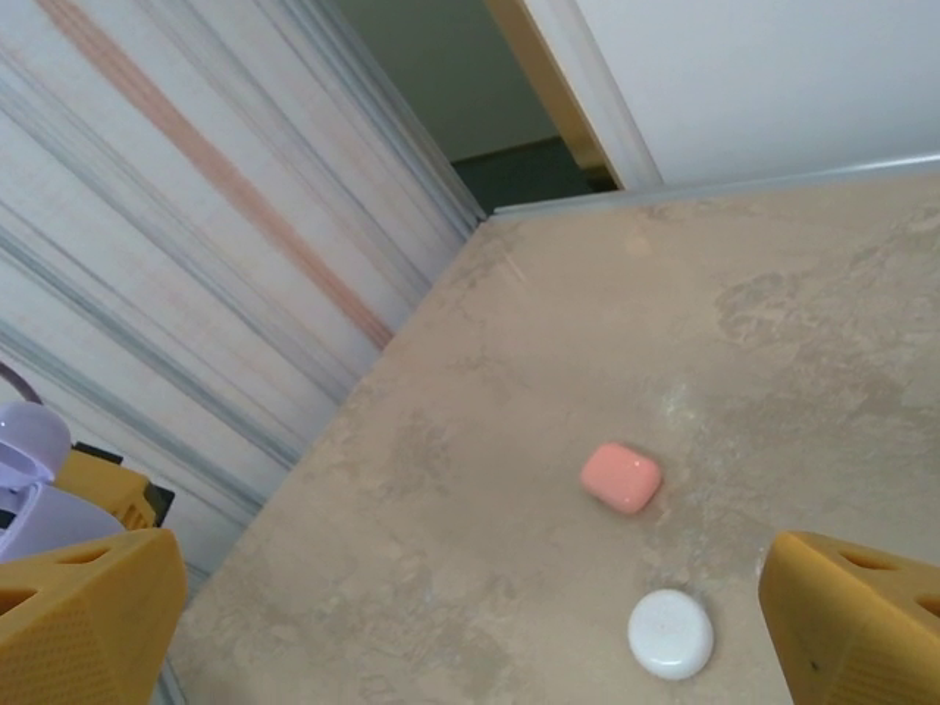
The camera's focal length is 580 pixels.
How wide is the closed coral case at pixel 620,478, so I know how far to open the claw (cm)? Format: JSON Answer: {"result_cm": 5.6}
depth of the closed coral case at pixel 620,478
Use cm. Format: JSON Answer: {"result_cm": 42.8}
